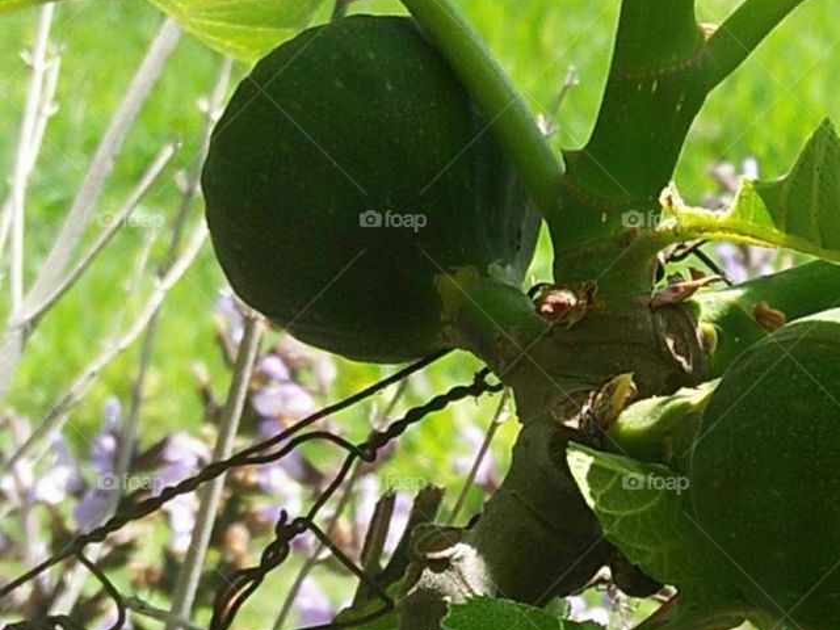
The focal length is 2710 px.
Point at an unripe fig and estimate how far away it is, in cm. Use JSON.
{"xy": [360, 188], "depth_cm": 39.8}
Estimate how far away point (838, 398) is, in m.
0.357
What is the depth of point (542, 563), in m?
0.381
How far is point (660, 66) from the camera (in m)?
0.386
